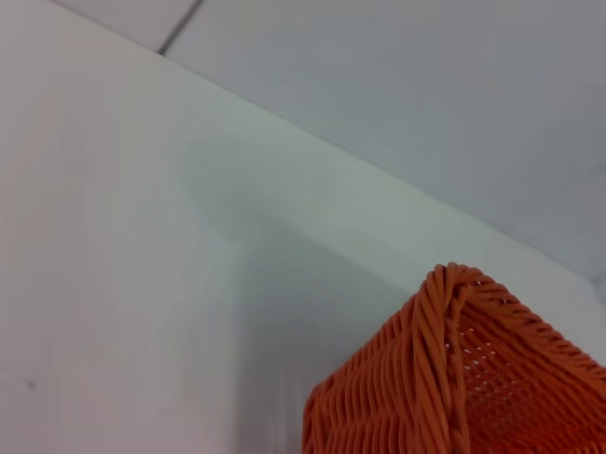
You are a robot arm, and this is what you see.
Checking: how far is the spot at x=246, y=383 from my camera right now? roughly 29.3 centimetres
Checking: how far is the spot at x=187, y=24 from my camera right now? roughly 37.5 centimetres
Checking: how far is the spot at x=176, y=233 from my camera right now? roughly 30.9 centimetres
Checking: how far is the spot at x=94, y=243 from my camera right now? roughly 27.2 centimetres
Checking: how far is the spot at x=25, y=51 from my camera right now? roughly 30.4 centimetres
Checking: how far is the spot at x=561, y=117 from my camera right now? roughly 46.9 centimetres
